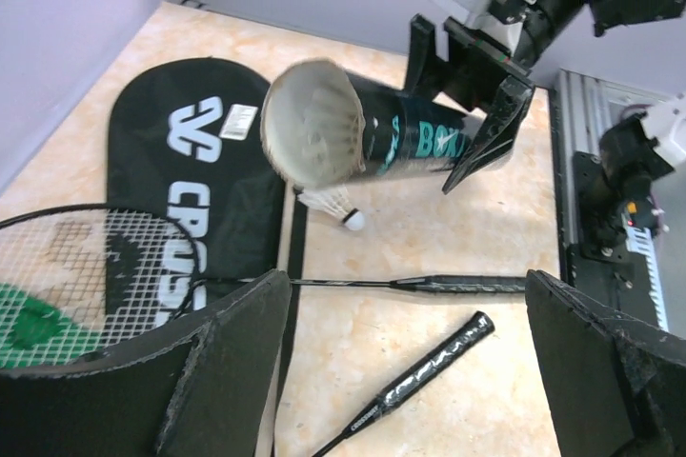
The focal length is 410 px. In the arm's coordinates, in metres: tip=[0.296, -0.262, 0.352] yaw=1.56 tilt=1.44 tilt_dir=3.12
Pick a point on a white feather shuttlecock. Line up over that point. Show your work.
White feather shuttlecock: pixel (327, 200)
Going straight down, the gripper lands at: (371, 415)
Offset right in the picture: about -0.069 m
Offset up in the picture: about 0.248 m
Picture right, in the arm's axes = (cos(yaw), sin(yaw)) = (cos(1.56), sin(1.56)) = (0.011, 1.000)
Picture up, in the arm's axes = (-sin(yaw), cos(yaw)) = (-1.000, 0.011)
Move = offset right * picture right + offset up * picture up = -0.069 * (0.011, 1.000) + 0.248 * (-1.000, 0.011) = (-0.249, -0.066) m
Target = tip + move = (0.296, -0.262) + (-0.249, -0.066) = (0.047, -0.328) m
Length of the move = sqrt((-0.249)^2 + (-0.066)^2) = 0.258 m
Lined up to begin with (within 0.02 m)? 0.258 >= 0.02, so no
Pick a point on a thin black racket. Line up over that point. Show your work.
Thin black racket: pixel (478, 327)
Going straight down, the gripper lands at: (371, 415)
Offset right in the picture: about 0.120 m
Offset up in the picture: about 0.097 m
Picture right, in the arm's axes = (cos(yaw), sin(yaw)) = (cos(1.56), sin(1.56)) = (0.011, 1.000)
Picture up, in the arm's axes = (-sin(yaw), cos(yaw)) = (-1.000, 0.011)
Move = offset right * picture right + offset up * picture up = 0.120 * (0.011, 1.000) + 0.097 * (-1.000, 0.011) = (-0.096, 0.121) m
Target = tip + move = (0.296, -0.262) + (-0.096, 0.121) = (0.200, -0.141) m
Length of the move = sqrt((-0.096)^2 + 0.121^2) = 0.154 m
Lined up to begin with (within 0.02 m)? 0.154 >= 0.02, so no
